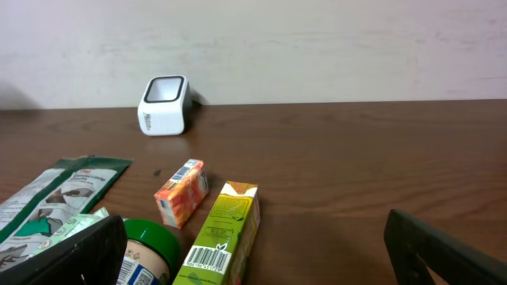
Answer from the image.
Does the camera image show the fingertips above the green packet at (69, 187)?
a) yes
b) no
b
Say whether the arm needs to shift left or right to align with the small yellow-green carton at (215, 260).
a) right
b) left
b
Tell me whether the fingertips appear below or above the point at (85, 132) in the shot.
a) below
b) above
a
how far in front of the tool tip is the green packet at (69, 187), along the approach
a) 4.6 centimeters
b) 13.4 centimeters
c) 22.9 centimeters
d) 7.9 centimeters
c
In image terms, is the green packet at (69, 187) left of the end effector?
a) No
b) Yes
b
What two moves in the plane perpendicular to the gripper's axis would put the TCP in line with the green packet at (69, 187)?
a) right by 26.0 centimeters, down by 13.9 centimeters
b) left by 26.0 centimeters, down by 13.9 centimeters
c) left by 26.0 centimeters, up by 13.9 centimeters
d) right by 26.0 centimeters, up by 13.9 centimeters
b
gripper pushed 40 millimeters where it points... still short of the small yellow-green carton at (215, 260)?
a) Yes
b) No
a
